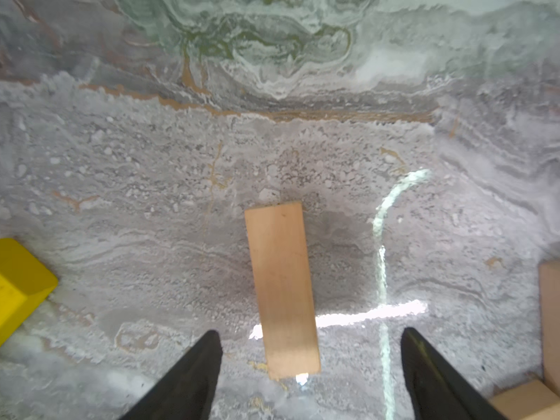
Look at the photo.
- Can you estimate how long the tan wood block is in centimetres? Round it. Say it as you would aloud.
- Seven centimetres.
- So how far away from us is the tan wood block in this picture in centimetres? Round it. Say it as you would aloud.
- Ten centimetres.
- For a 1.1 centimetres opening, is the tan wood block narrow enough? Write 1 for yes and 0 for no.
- 0
